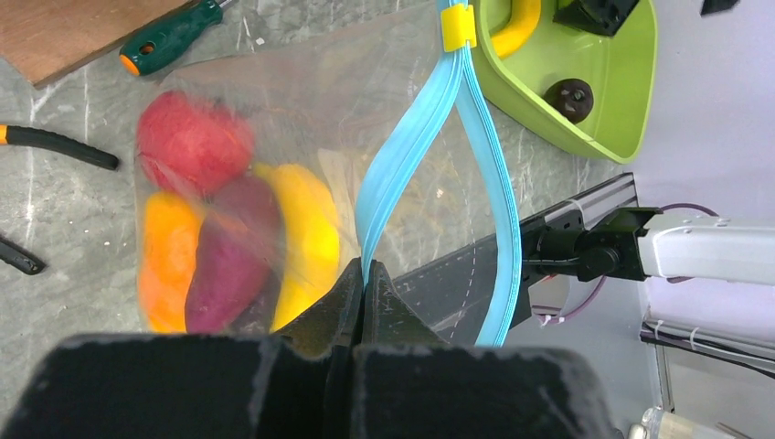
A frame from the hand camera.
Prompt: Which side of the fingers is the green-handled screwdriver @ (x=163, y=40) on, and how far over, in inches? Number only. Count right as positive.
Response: -6.3

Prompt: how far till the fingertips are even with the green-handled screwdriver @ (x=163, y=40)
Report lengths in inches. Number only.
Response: 7.9

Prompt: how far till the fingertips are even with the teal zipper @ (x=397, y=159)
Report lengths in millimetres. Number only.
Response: 10

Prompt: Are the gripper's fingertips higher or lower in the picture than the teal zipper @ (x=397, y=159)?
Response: lower

